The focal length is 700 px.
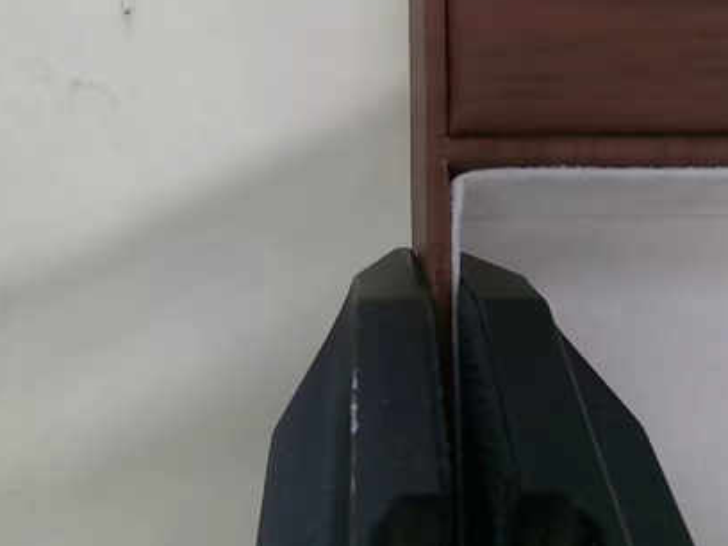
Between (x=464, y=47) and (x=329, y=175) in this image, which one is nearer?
(x=464, y=47)

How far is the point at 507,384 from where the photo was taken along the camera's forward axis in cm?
6.7

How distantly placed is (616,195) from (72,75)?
10.4cm

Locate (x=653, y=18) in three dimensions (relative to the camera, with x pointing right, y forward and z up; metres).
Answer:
(0.038, 0.086, 0.033)

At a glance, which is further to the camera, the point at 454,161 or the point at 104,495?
the point at 104,495

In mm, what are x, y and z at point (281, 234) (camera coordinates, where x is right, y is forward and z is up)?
(-15, 126, 7)

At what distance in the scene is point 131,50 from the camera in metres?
0.14

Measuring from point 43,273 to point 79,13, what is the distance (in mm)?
54

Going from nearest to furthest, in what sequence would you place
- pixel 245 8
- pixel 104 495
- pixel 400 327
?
pixel 400 327, pixel 104 495, pixel 245 8

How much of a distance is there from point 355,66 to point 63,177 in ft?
0.19

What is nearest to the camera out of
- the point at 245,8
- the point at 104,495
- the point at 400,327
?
the point at 400,327

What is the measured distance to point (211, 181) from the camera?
129mm

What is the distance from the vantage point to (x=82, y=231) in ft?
0.42

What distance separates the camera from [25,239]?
126 mm

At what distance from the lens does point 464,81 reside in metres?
0.08

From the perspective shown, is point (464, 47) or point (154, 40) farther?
point (154, 40)

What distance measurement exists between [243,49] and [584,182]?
7.2 cm

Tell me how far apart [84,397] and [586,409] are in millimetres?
87

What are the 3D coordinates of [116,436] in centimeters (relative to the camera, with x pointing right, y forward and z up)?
(-4.1, 11.8, -2.7)

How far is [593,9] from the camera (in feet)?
0.28

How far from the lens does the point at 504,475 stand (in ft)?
0.20

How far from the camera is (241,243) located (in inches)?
4.96
